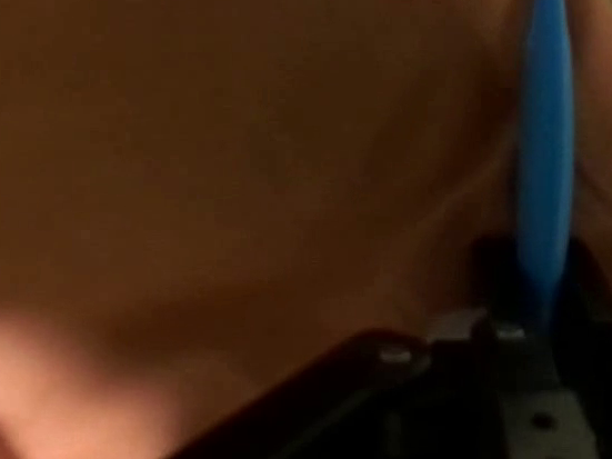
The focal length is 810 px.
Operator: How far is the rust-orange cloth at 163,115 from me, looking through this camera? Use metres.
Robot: 0.161
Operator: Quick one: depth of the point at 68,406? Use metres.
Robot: 0.174
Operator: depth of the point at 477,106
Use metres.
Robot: 0.158
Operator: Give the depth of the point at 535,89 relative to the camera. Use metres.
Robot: 0.140
